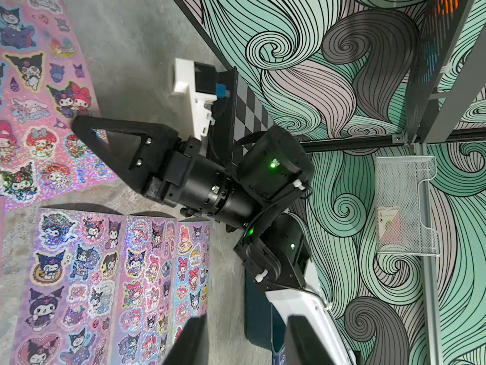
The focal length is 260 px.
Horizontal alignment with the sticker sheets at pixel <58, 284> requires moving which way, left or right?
Left.

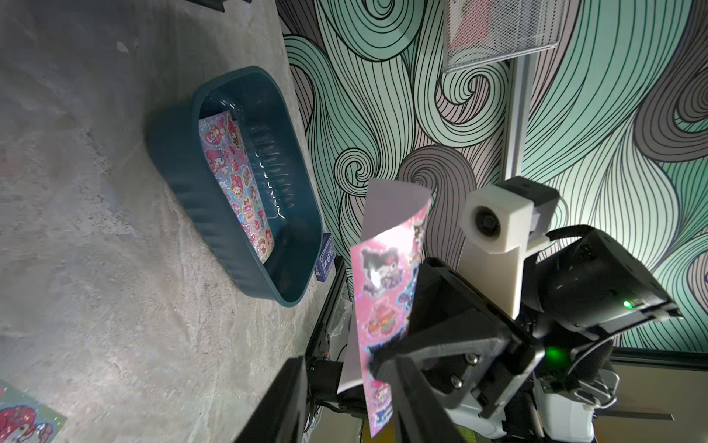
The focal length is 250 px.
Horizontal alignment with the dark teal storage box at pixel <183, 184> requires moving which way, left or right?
Left.

